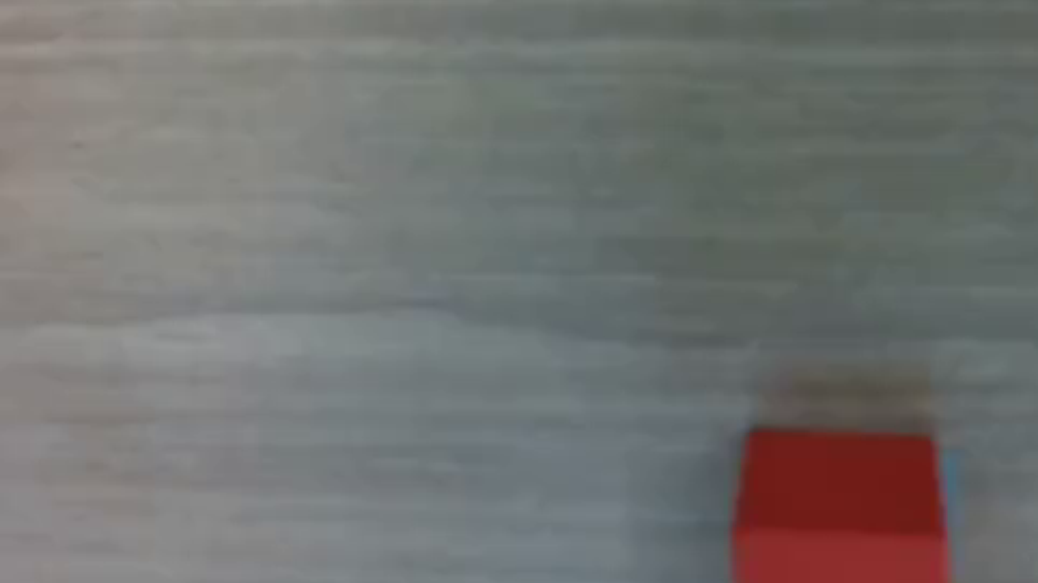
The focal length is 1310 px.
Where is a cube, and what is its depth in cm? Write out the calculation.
Pixel: (840, 538)
Endpoints: (735, 564), (946, 564)
Size in the image = 946 - 735 = 211 px
Actual size ≈ 2.4 cm
Distance from the camera = focal length × actual size / size in the image = 1310 × 2.4 / 211 = 14.9 cm
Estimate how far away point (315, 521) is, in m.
0.194
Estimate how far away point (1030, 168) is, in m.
0.163
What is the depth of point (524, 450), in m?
0.185
